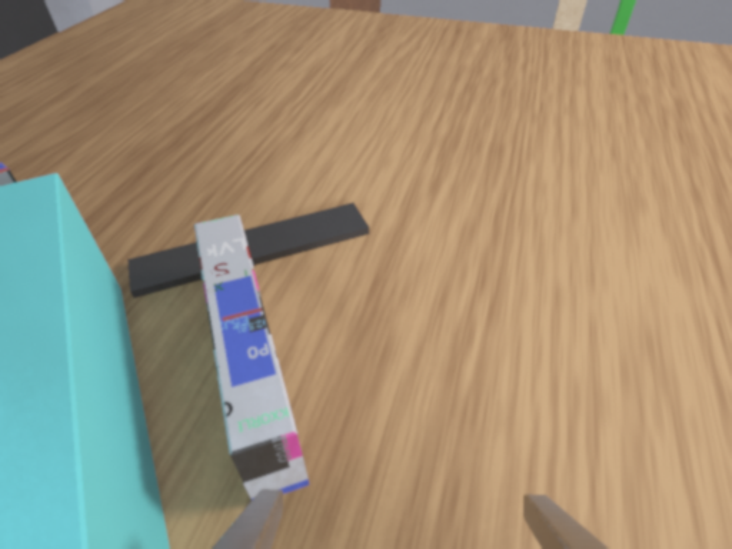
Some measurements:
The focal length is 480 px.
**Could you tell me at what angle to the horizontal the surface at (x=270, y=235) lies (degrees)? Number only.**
0

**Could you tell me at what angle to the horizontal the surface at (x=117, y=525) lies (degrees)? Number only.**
90

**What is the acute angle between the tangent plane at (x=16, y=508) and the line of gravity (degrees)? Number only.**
90

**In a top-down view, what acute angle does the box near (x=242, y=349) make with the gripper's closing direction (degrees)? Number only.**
70

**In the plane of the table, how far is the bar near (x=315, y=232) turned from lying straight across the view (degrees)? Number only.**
22

